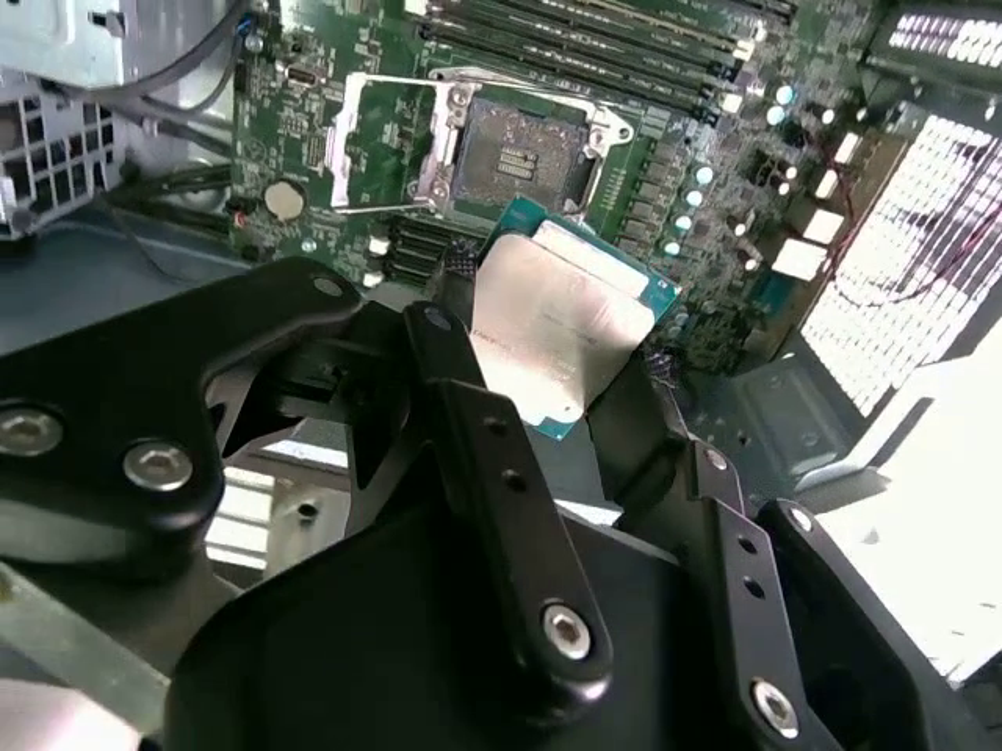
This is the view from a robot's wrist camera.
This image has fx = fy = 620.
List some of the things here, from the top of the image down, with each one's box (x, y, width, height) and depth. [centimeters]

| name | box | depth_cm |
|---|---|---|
| green computer motherboard | [233, 0, 642, 372] | 31.3 |
| black RAM slot | [499, 0, 237, 61] | 28.3 |
| black RAM slot | [460, 3, 255, 91] | 28.6 |
| black RAM slot | [426, 19, 275, 97] | 29.6 |
| metal CPU socket bracket | [324, 67, 310, 147] | 29.3 |
| perforated metal panel | [0, 69, 124, 172] | 28.1 |
| perforated metal panel | [802, 117, 200, 298] | 24.6 |

